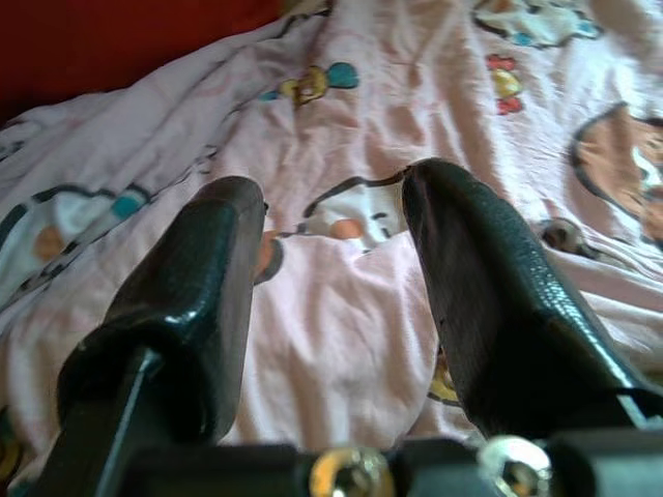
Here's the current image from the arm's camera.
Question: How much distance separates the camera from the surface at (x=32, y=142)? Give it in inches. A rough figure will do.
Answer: 16 inches

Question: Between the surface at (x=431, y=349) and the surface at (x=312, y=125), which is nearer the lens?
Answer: the surface at (x=431, y=349)

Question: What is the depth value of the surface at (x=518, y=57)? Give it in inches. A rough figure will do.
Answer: 23 inches

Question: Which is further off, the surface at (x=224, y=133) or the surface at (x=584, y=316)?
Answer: the surface at (x=224, y=133)

